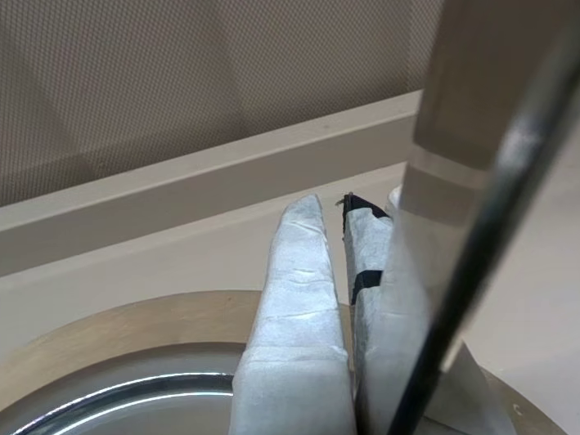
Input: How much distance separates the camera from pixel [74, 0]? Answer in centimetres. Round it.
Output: Approx. 20 cm.
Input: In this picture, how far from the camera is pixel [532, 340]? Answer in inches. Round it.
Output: Approx. 8 in.
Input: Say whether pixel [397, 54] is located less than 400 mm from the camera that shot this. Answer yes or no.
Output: Yes.
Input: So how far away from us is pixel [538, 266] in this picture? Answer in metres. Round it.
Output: Approx. 0.22 m.
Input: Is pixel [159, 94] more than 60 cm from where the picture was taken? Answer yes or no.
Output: No.
